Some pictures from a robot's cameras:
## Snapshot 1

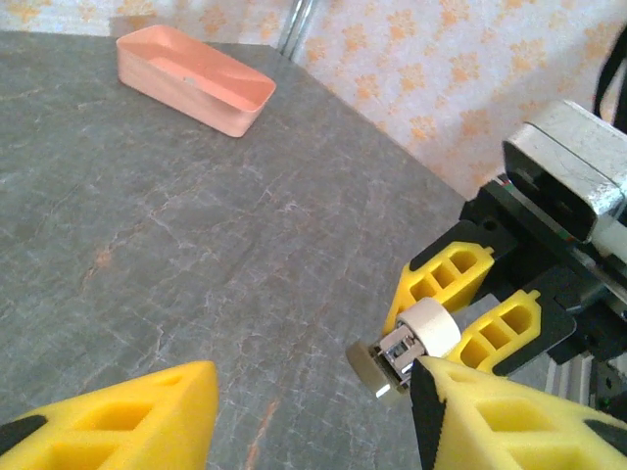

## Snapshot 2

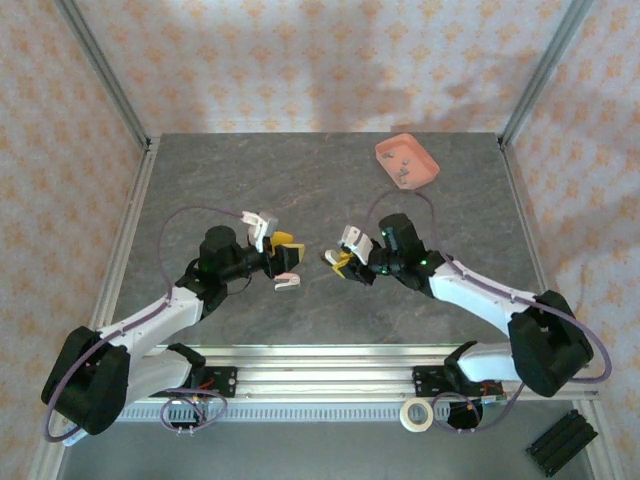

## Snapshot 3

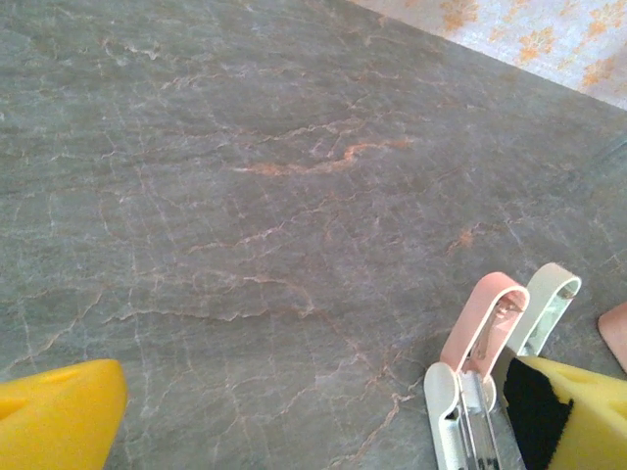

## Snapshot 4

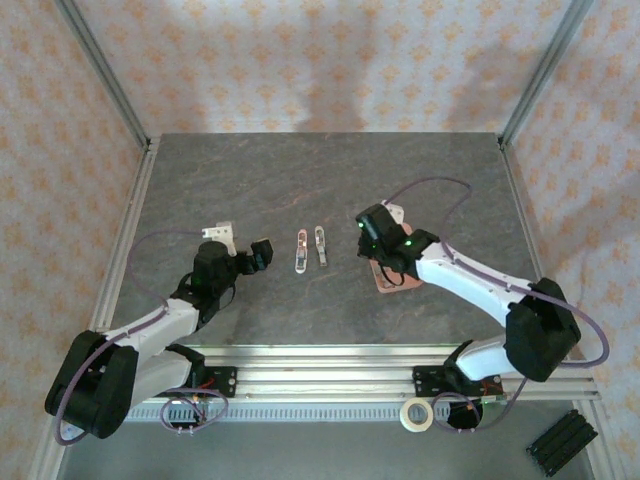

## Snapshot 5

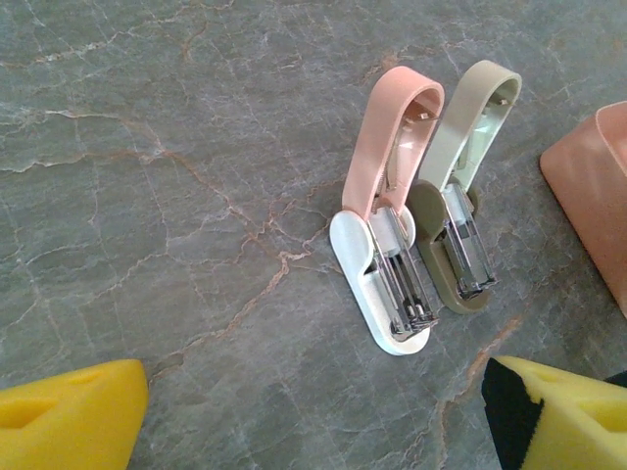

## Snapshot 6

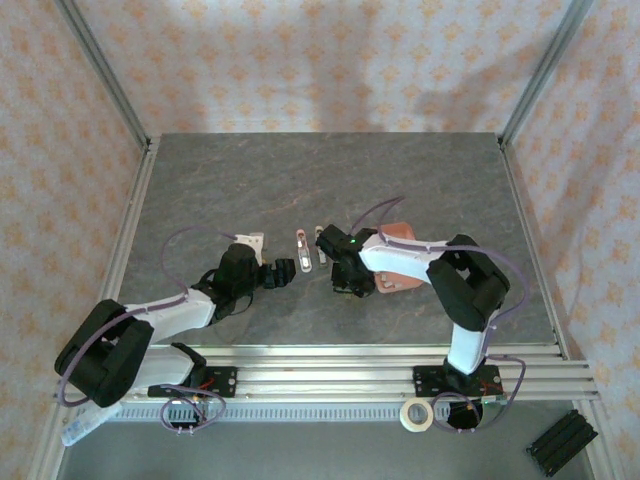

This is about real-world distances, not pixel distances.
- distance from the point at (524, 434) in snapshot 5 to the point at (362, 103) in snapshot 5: 18cm
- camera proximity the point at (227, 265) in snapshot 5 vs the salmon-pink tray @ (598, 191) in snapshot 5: the point at (227, 265) in snapshot 5
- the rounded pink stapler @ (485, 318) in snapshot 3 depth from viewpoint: 19cm
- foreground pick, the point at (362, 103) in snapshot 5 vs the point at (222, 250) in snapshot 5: the point at (222, 250) in snapshot 5
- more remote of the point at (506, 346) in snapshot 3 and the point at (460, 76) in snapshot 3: the point at (460, 76) in snapshot 3
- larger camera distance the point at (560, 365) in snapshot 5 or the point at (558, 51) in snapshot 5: the point at (558, 51) in snapshot 5
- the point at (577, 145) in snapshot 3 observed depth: 50cm
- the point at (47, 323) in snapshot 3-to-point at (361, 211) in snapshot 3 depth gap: 11cm
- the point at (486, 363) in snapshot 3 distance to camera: 20cm
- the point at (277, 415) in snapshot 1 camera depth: 27cm
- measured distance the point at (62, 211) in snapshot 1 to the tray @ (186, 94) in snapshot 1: 22cm
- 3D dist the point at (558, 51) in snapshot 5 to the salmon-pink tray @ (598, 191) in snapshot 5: 19cm
